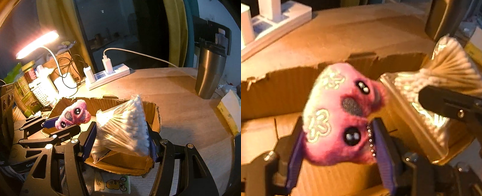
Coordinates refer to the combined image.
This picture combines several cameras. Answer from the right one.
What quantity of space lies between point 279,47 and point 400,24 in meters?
0.284

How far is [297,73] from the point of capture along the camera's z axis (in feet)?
0.544

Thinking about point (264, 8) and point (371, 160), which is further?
point (264, 8)

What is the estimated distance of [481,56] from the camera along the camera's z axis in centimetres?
34.5

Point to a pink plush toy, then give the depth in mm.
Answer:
(339, 117), 103 mm

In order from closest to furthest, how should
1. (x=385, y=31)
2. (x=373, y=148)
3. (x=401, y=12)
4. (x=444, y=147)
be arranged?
(x=373, y=148) < (x=444, y=147) < (x=385, y=31) < (x=401, y=12)

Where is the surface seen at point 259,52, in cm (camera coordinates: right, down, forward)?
(-17.1, -7.3, 25.9)

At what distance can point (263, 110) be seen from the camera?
179mm

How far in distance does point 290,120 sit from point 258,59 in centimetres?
13.2

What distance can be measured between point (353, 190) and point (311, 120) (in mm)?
104

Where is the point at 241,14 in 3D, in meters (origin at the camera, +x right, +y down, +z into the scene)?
(-0.167, -0.115, 0.191)

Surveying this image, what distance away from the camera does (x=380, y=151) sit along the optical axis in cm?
9.7

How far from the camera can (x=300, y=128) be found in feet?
0.331

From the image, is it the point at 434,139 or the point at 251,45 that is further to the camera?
the point at 251,45

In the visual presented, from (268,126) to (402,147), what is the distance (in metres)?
0.155

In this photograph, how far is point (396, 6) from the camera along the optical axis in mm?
474

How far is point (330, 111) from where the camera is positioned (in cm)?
10.3

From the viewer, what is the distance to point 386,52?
1.057ft
